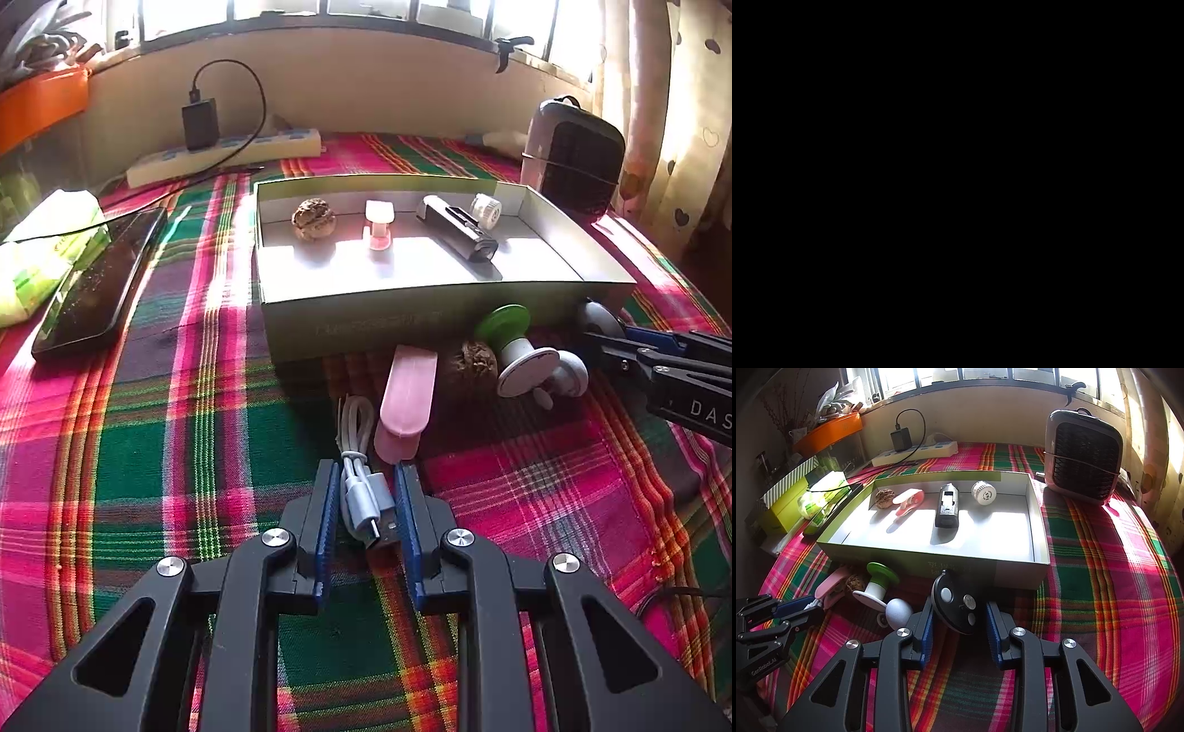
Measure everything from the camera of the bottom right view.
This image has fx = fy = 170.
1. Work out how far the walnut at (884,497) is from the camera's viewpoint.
About 8.6 inches
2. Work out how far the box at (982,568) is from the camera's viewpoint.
About 4.8 inches
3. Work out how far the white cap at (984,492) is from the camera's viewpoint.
About 7.7 inches
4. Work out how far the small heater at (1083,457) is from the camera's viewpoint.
About 6.0 inches
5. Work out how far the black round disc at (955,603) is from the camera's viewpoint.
About 4.0 inches
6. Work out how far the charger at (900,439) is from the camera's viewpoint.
About 14.7 inches
